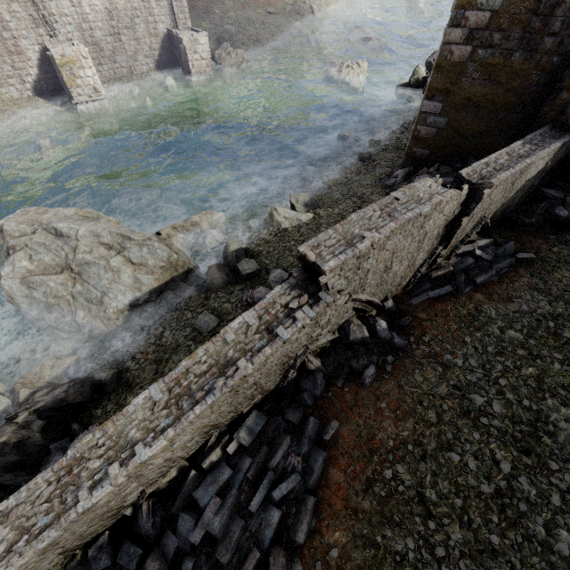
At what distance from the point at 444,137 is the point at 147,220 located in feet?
48.2

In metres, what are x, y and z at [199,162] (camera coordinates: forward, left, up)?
(19.23, 5.80, 8.26)

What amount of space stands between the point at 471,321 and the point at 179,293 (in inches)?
358

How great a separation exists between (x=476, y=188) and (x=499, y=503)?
6.63 meters

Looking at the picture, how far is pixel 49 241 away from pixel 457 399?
13.4 meters

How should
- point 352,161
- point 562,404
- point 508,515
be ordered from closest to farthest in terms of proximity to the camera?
point 508,515 → point 562,404 → point 352,161

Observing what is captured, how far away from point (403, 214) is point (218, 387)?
4.91 meters

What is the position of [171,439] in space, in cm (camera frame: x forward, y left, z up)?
(461, 184, -250)

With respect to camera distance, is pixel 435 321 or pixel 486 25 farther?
pixel 486 25

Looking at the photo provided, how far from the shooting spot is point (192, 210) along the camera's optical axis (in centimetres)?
1577

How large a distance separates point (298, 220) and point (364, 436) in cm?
836

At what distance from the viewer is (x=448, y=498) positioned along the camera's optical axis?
5215mm

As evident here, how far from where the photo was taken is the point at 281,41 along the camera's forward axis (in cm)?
3027

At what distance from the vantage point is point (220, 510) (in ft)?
16.4

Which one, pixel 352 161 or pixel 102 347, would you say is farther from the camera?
pixel 352 161

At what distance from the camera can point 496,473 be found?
5.42 metres

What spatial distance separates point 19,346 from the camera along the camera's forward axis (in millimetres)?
10797

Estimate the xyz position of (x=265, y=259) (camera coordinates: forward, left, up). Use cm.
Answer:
(1059, 71, 94)

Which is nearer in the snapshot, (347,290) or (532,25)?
(347,290)

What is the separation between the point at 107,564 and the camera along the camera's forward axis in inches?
193

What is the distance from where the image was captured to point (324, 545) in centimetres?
496

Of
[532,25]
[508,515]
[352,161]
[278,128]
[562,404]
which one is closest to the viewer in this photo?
[508,515]

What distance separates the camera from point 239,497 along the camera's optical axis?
5.22m
